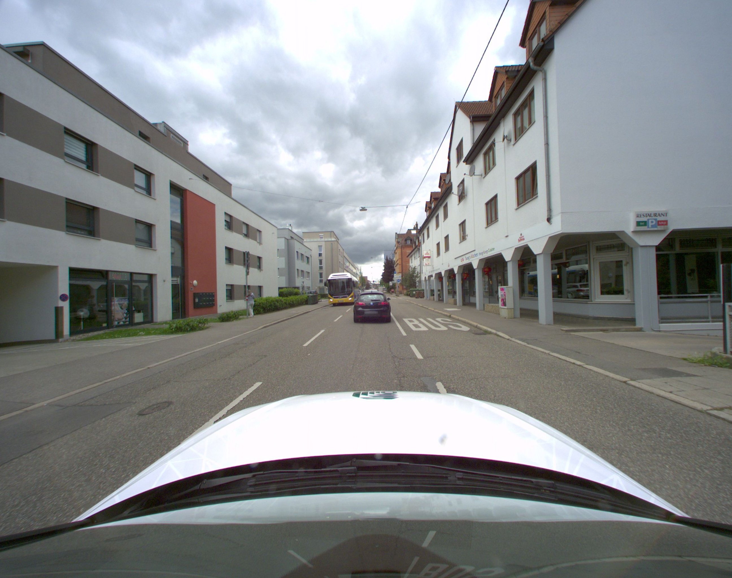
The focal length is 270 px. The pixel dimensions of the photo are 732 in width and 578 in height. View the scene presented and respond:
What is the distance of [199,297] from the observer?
60.6 ft

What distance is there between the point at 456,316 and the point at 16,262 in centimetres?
1682

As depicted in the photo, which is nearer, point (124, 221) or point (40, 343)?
point (40, 343)

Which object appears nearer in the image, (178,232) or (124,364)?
(124,364)

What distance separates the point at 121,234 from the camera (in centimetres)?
1295

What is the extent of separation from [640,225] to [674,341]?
372 cm

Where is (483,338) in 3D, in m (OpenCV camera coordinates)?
(3.46, 1.54, 8.41)

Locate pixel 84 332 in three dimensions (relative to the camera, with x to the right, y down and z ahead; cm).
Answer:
(-1195, 183, 1140)

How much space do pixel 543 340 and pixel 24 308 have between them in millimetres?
18341

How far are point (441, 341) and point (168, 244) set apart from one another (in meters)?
16.5

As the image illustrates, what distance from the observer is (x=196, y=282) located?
18256mm

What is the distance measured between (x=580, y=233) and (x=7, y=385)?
14451 mm

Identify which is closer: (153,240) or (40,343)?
(40,343)

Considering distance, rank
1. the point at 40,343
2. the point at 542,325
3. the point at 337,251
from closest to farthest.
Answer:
the point at 542,325 < the point at 40,343 < the point at 337,251

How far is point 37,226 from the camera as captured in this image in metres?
9.73

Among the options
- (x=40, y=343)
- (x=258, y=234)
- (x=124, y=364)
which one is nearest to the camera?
(x=124, y=364)

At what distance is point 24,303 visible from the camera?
10.5m

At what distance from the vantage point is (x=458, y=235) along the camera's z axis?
20.0 metres

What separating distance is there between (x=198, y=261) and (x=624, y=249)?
22956 millimetres

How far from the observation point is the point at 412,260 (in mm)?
58302

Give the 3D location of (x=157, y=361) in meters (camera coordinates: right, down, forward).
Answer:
(-5.15, 1.77, 6.60)

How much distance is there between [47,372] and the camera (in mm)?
5566

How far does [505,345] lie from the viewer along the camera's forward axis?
7.30m
